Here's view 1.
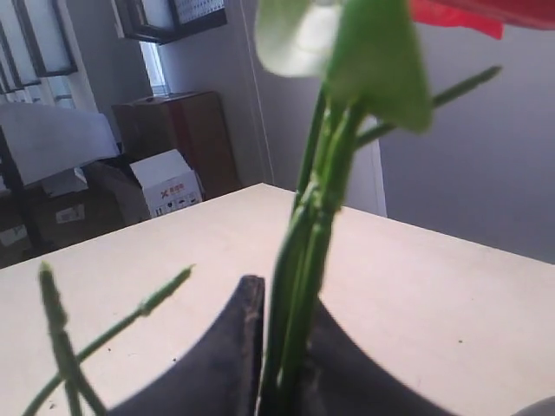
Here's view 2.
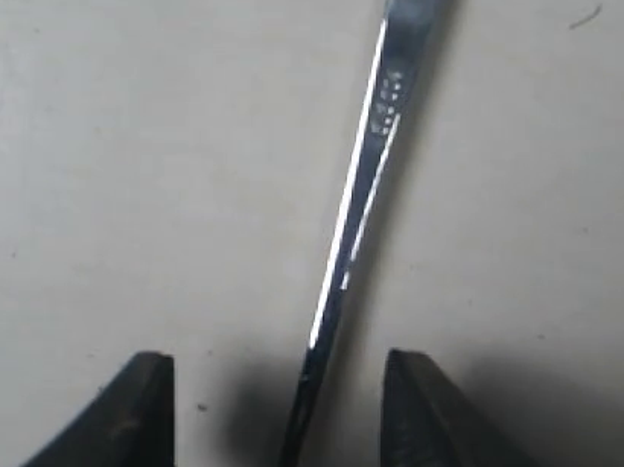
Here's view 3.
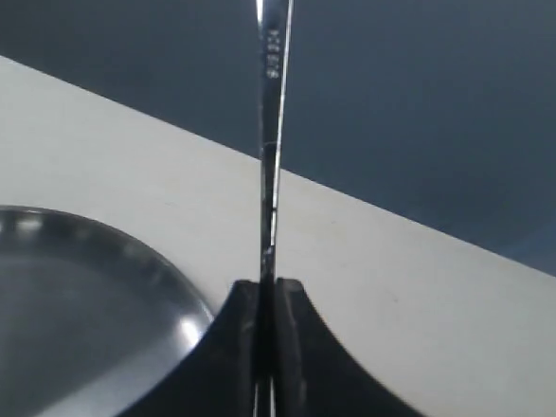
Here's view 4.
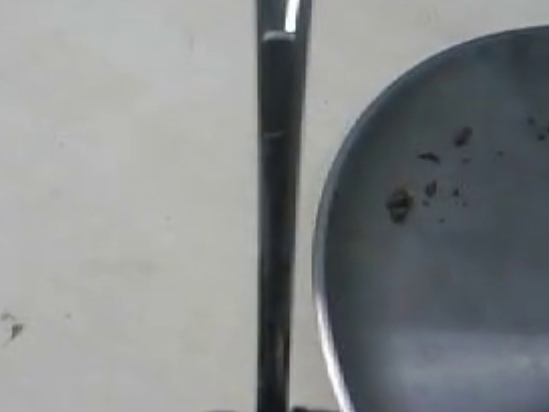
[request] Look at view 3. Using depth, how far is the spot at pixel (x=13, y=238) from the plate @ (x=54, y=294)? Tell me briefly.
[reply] Around 0.04 m.
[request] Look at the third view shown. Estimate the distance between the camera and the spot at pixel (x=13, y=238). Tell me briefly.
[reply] Around 0.27 m.
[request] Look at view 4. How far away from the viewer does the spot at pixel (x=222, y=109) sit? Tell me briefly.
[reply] Approximately 0.34 m.
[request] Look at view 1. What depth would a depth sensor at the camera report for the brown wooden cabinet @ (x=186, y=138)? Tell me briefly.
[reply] Looks like 1.71 m.
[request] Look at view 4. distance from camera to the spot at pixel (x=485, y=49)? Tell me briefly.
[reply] I'd say 0.36 m.
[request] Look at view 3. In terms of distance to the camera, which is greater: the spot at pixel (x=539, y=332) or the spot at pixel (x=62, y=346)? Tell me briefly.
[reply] The more distant is the spot at pixel (x=539, y=332).
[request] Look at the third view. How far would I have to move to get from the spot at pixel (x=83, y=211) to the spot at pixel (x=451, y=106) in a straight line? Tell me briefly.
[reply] Estimated: 0.27 m.
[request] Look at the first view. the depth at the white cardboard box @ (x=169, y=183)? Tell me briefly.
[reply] Looks like 1.55 m.
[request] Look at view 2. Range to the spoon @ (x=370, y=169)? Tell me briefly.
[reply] 0.14 m or so.
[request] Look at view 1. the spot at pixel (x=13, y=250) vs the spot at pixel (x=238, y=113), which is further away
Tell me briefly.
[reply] The spot at pixel (x=238, y=113), by depth.
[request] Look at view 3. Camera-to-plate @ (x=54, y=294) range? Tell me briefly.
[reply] I'd say 0.26 m.
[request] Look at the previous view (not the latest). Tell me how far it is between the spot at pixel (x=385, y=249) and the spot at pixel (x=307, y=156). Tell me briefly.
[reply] Roughly 0.10 m.
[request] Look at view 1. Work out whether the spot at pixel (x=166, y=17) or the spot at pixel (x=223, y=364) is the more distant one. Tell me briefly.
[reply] the spot at pixel (x=166, y=17)
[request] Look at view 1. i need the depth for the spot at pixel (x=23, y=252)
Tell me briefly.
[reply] Depth: 1.33 m.
